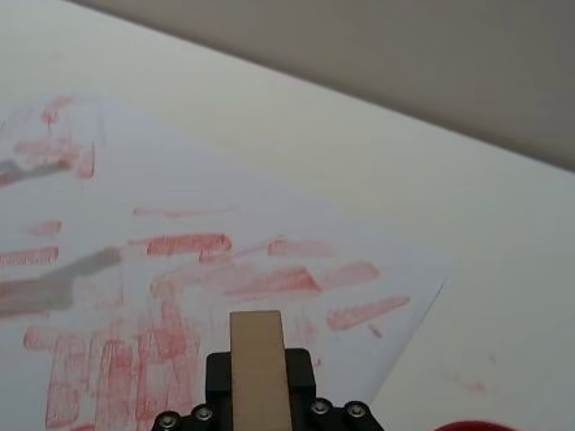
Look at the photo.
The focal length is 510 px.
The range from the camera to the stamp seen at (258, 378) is 15.0 cm.
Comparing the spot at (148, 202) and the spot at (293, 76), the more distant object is the spot at (293, 76).
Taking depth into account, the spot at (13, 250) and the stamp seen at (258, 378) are 15.3 cm apart.
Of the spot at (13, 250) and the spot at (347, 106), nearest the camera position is the spot at (13, 250).
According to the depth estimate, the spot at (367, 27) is 36.5 cm from the camera.
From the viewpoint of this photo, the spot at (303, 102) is 36.3 cm away.
